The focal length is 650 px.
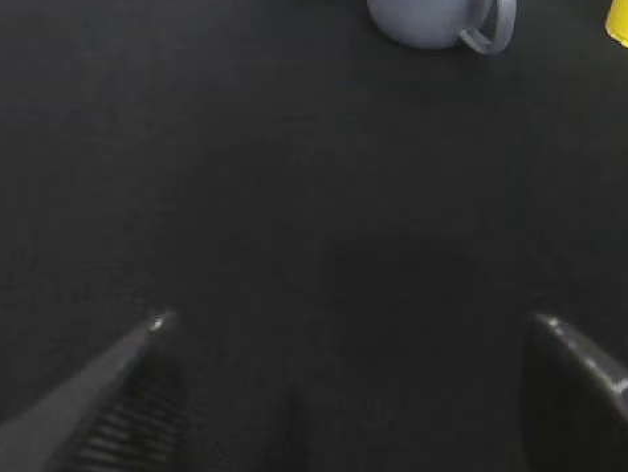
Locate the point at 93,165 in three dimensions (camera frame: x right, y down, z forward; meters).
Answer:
(-0.126, -0.041, 0.376)

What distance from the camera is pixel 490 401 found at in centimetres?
29.5

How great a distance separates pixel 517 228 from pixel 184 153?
0.20 metres

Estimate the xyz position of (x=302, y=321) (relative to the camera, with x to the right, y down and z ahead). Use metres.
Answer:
(-0.005, 0.041, 0.317)

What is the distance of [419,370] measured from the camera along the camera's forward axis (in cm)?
30.3

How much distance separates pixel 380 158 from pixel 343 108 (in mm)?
49

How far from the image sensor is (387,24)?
1.464 ft

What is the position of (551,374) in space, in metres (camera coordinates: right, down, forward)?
(0.037, 0.022, 0.103)

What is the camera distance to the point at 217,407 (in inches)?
11.44

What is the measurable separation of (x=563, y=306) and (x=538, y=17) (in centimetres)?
25.7

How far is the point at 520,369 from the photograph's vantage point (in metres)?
0.30

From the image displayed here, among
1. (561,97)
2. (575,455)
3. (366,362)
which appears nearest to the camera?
(575,455)

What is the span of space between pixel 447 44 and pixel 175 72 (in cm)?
18.7

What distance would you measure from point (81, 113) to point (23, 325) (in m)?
0.15

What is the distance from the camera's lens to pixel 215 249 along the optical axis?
341mm

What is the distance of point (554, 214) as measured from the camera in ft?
1.19

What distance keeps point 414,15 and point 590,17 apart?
154 millimetres

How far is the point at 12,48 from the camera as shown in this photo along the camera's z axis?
439 mm

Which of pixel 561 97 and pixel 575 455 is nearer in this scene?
pixel 575 455

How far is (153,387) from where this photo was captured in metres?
0.10

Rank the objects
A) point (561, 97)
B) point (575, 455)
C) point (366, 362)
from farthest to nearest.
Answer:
point (561, 97) → point (366, 362) → point (575, 455)

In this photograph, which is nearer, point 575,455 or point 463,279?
point 575,455

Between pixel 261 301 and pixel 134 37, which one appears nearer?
pixel 261 301
